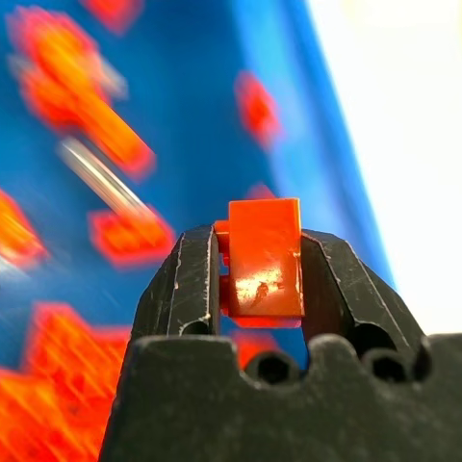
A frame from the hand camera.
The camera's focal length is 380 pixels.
Prompt: What's the minimum gripper opening that fits around the orange brick?
Response: 1.9 centimetres

Prompt: How long is the orange brick, measured along its longest visible side?
Response: 3.3 centimetres

